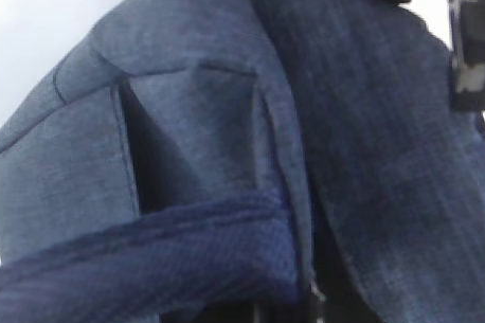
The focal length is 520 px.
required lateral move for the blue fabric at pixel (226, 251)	left
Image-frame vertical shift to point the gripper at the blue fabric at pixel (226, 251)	up
